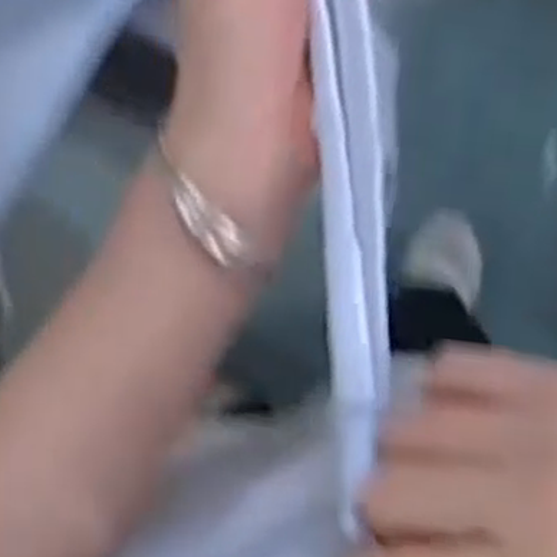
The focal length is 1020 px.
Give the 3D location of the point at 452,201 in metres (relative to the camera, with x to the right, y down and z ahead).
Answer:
(0.256, -0.111, 1.518)

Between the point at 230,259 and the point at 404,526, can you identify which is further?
the point at 230,259

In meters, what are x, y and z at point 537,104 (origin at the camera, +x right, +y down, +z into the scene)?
(0.350, -0.233, 1.412)

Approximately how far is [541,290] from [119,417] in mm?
1174

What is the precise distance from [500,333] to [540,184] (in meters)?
0.224

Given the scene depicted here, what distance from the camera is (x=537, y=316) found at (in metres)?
1.462

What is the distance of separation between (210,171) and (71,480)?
4.76 inches

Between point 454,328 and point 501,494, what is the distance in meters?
1.064

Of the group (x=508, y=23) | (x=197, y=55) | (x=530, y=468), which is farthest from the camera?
(x=508, y=23)

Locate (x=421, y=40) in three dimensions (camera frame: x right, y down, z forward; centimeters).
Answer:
(20.2, -33.3, 148.9)

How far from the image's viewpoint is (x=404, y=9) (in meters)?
1.484

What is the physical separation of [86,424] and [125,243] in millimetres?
66

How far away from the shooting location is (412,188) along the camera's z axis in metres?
1.539

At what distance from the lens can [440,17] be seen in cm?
147.7

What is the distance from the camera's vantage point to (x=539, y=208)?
1.430 meters

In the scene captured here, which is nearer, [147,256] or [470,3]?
[147,256]

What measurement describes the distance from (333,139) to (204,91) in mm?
44

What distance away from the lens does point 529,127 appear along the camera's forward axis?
1.425 meters

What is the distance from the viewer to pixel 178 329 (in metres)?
0.355

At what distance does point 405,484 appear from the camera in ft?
0.908

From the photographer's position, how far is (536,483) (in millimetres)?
257

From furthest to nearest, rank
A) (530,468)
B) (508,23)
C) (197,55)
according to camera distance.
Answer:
(508,23) → (197,55) → (530,468)

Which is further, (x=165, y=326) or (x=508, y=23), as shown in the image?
(x=508, y=23)
